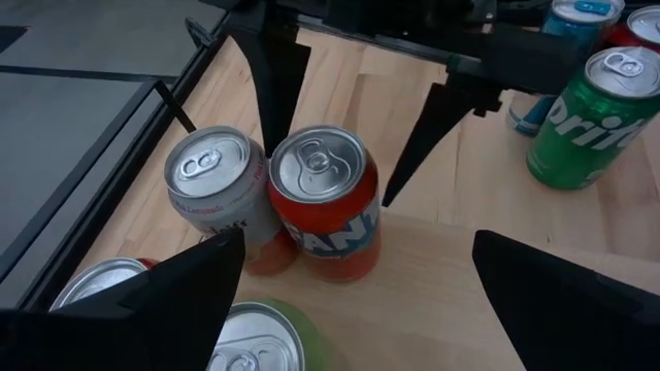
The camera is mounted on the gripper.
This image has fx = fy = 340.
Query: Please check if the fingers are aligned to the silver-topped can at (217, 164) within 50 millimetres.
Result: No.
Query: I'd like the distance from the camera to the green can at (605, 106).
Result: About 243 millimetres.
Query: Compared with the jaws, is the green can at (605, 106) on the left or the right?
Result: Right.
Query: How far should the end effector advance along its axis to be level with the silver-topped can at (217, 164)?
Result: About 92 millimetres.
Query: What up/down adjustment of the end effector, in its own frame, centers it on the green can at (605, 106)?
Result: 29 millimetres up.
